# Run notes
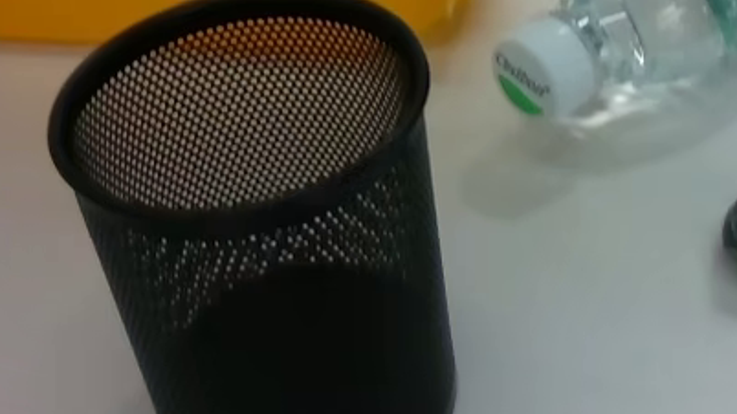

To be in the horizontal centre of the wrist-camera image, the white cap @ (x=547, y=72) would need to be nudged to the left.
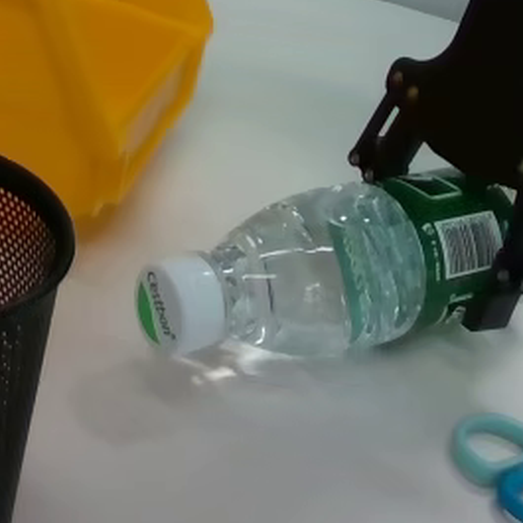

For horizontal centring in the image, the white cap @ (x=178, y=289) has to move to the right.
